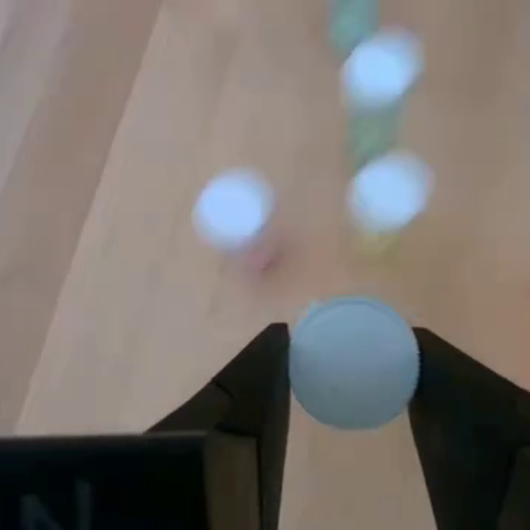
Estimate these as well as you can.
Prompt: Before I do anything, I need to know how wide the tiny white-capped medicine bottle is. Give it in cm.
Response: 2.4 centimeters

Prompt: Could you estimate how far the tiny white-capped medicine bottle is from the camera? Give it in cm.
Response: 9.0 centimeters

